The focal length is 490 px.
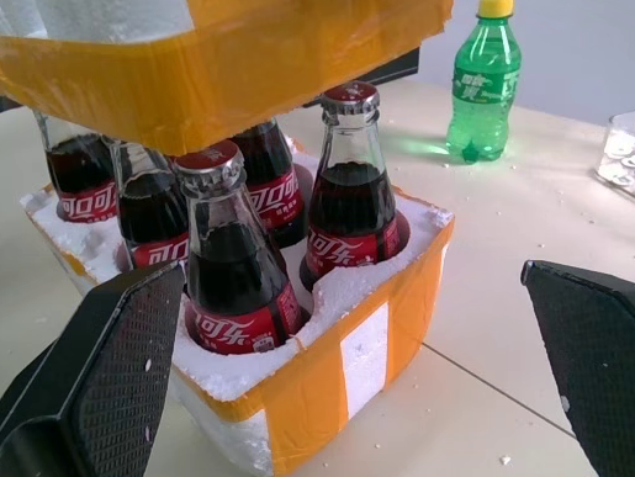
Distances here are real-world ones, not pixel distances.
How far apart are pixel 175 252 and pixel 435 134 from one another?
1.351 feet

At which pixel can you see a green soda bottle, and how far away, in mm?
(483, 80), 485 mm

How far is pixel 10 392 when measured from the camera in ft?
0.19

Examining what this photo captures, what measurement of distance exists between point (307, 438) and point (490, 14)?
41.3 cm

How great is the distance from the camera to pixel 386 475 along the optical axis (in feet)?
0.86

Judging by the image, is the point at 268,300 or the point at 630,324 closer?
the point at 630,324

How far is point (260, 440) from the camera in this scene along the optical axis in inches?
8.69

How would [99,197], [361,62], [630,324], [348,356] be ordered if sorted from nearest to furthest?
1. [630,324]
2. [361,62]
3. [348,356]
4. [99,197]

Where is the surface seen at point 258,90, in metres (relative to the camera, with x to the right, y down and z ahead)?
(-0.018, -0.046, 0.152)

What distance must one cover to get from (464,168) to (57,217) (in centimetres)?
39.6

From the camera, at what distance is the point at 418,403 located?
298 mm

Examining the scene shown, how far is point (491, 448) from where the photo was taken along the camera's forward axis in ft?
0.89

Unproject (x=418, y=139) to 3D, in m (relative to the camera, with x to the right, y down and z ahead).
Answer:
(0.117, -0.115, 0.582)

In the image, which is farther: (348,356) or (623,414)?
(348,356)

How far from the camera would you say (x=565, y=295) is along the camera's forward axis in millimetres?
91

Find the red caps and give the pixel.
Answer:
(353, 97)

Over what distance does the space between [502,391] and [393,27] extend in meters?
0.22

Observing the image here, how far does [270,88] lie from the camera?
0.510 feet

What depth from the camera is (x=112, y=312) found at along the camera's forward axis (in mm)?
69
